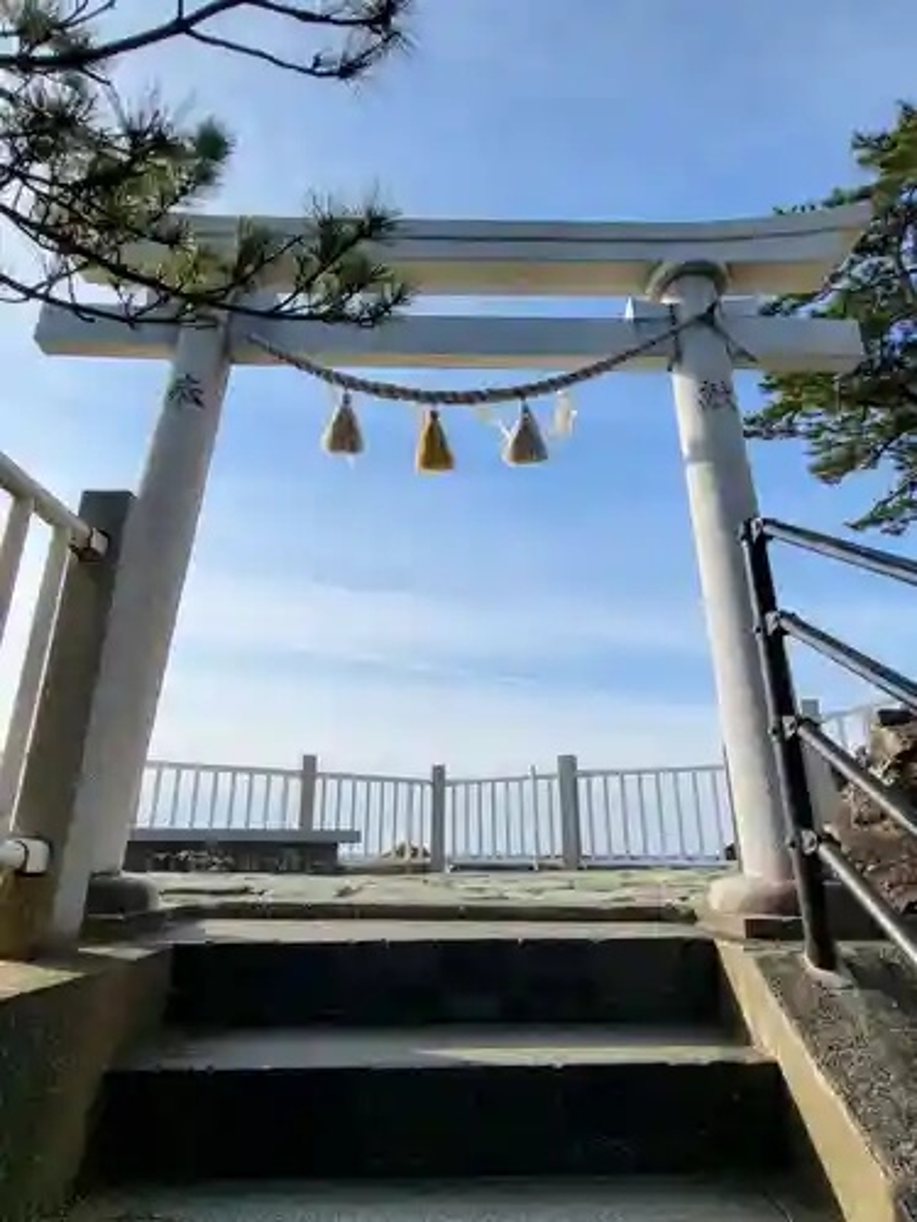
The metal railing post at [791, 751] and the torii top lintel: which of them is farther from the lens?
the torii top lintel
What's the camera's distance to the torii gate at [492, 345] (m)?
approx. 4.52 meters
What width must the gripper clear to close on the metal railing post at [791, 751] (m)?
approx. 0.06 meters
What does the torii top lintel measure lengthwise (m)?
approx. 3.26 meters
